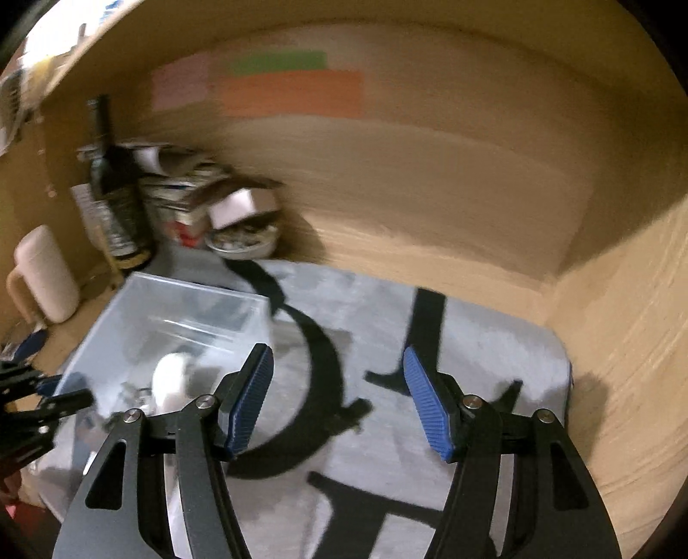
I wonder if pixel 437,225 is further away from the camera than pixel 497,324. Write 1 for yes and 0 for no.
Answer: 1
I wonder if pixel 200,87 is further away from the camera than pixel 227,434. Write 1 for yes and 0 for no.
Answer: 1
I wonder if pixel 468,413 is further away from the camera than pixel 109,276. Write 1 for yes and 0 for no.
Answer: 0
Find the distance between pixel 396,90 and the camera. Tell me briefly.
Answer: 24 centimeters or so.
